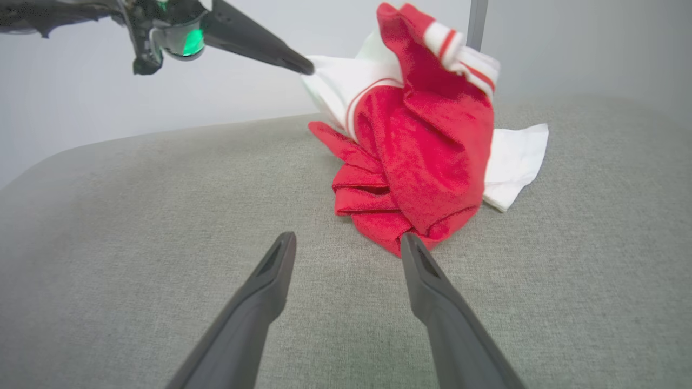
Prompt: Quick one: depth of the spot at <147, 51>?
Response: 0.186 m

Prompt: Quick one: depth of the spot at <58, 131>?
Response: 0.719 m

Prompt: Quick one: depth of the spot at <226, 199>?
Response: 0.284 m

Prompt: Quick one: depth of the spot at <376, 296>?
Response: 0.192 m

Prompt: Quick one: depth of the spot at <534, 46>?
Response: 0.513 m

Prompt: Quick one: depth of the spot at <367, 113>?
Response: 0.195 m

